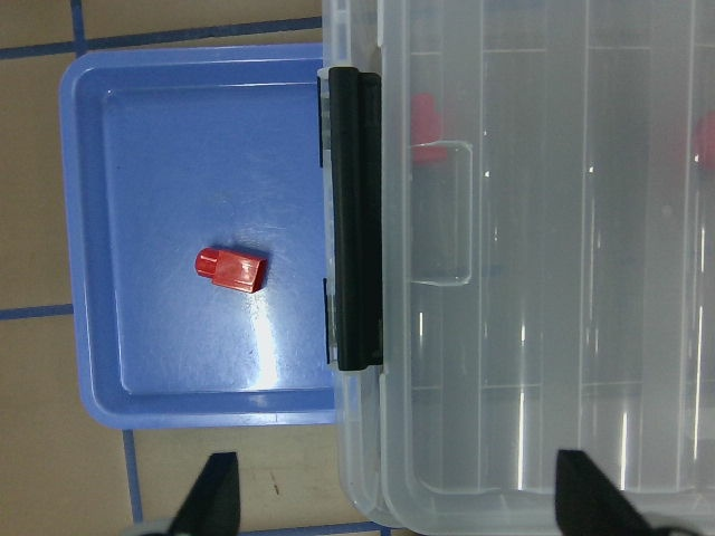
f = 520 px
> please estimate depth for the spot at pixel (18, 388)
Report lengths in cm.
About 48.2 centimeters
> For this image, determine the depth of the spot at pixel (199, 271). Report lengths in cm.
About 45.4 centimeters
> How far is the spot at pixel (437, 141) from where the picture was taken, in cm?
About 31.1 centimeters
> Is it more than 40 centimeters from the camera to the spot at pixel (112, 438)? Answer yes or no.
Yes
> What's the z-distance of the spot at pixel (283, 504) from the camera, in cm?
About 48.8 centimeters
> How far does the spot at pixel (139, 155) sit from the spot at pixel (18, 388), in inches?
About 9.7 inches
